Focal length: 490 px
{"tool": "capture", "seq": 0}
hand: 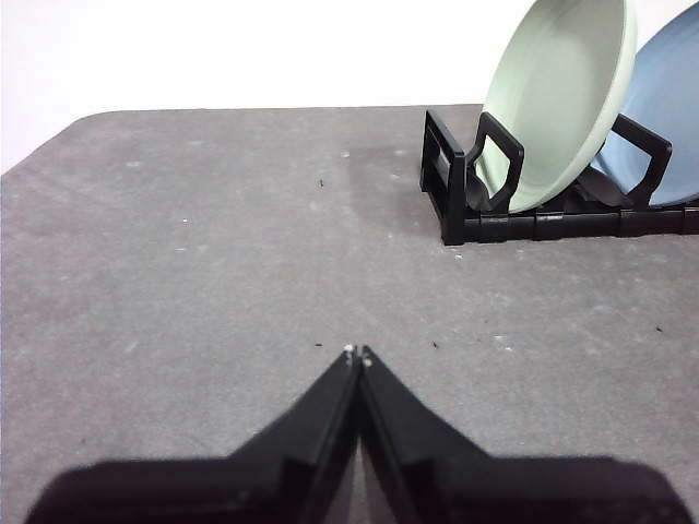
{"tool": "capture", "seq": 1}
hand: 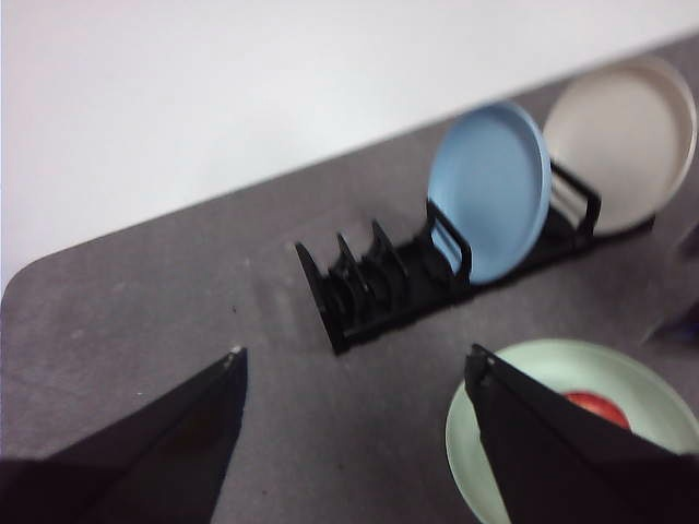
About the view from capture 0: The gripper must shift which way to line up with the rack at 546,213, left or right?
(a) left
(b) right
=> b
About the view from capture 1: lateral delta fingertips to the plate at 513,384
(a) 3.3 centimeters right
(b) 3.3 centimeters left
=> a
